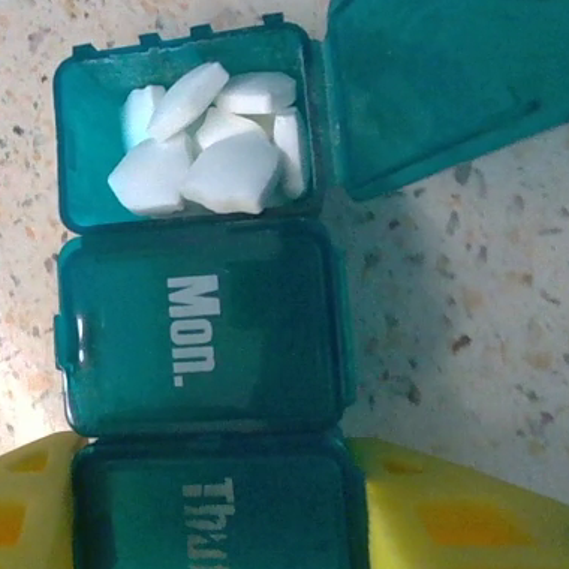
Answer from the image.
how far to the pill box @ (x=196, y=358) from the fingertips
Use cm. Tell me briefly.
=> The pill box @ (x=196, y=358) sits 2.6 centimeters from the gripper's fingertips.
